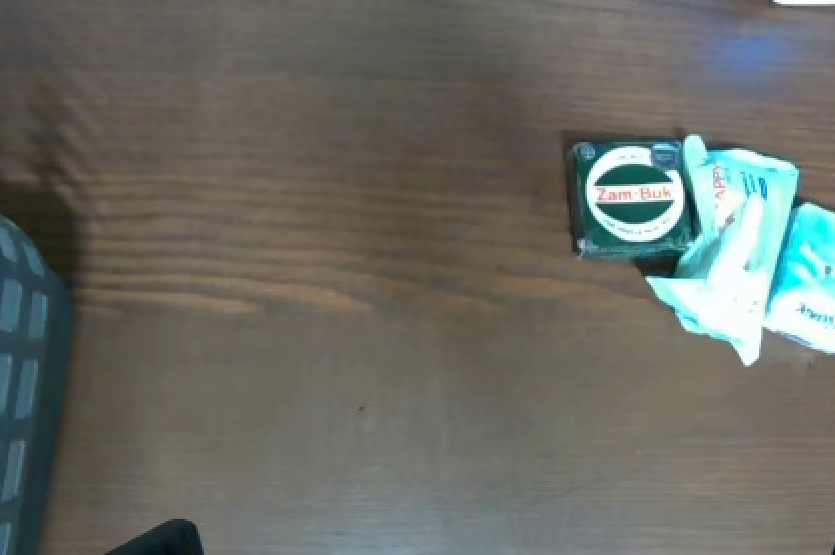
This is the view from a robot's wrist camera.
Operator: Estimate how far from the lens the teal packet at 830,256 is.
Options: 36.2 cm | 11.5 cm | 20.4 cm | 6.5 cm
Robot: 36.2 cm
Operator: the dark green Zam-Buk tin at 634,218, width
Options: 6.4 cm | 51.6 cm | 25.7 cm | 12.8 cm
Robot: 6.4 cm
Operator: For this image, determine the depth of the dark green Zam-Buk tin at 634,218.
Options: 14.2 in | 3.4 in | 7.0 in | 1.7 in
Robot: 14.2 in
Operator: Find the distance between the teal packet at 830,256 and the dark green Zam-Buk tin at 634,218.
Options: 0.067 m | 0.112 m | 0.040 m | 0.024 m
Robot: 0.112 m
